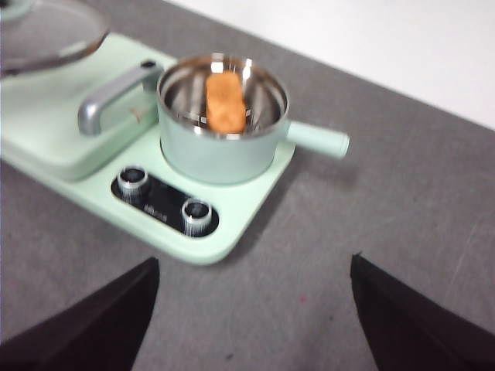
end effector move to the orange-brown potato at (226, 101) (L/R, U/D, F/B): Left: 3.3 cm, up: 1.5 cm and forward: 31.3 cm.
